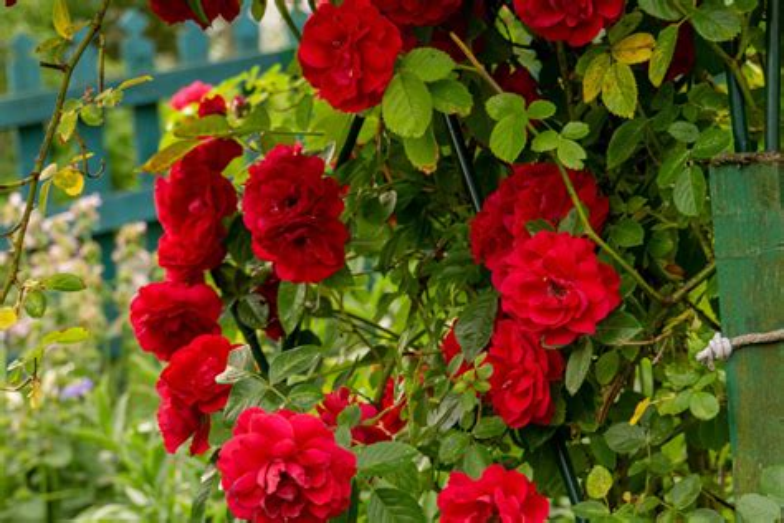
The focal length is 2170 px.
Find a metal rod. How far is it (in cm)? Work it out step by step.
Pixel: (463, 159)
Endpoints: (450, 116), (478, 211)
Apparent span = sqrt((478 - 450)**2 + (211 - 116)**2) = 99 px
Real span ~ 6.5 cm
Distance = focal length * real span / apparent span = 2170 * 6.5 / 99 = 142.5 cm
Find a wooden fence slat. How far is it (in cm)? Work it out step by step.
Pixel: (139, 67)
Endpoints: (133, 10), (149, 186)
Apparent span = sqrt((149 - 133)**2 + (186 - 10)**2) = 177 px
Real span ~ 33.5 cm
Distance = focal length * real span / apparent span = 2170 * 33.5 / 177 = 410.7 cm
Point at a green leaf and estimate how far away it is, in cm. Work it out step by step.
Pixel: (477, 325)
Endpoints: (465, 359), (488, 292)
Apparent span = sqrt((488 - 465)**2 + (359 - 292)**2) = 71 px
Real span ~ 4.6 cm
Distance = focal length * real span / apparent span = 2170 * 4.6 / 71 = 140.6 cm
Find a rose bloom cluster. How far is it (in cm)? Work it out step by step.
Pixel: (187, 295)
Endpoints: (174, 451), (197, 146)
Apparent span = sqrt((197 - 174)**2 + (451 - 146)**2) = 306 px
Real span ~ 21.6 cm
Distance = focal length * real span / apparent span = 2170 * 21.6 / 306 = 153.2 cm
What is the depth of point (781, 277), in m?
1.299
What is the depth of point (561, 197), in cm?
138.5
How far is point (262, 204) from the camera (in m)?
1.450
